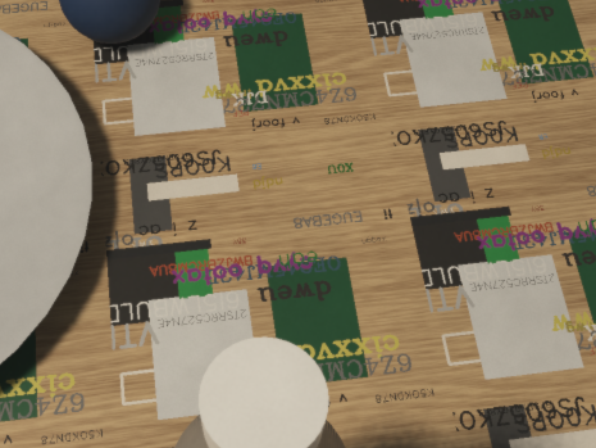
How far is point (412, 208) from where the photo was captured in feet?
1.654

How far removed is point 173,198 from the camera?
1.642 feet

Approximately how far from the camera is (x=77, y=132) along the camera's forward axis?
0.488 metres

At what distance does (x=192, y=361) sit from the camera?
0.460m

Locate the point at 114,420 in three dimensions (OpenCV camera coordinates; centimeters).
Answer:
(-8.7, 9.3, 44.5)

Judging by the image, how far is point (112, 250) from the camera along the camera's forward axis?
48.5 centimetres

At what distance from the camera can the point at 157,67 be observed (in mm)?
538

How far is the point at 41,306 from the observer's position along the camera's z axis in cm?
44.4

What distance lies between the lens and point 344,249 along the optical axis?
49.1 centimetres

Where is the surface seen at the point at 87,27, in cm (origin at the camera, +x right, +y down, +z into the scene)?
(-11.4, -10.6, 51.2)

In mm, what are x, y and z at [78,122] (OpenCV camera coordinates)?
(-114, -53, 491)

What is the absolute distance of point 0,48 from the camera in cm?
51.3
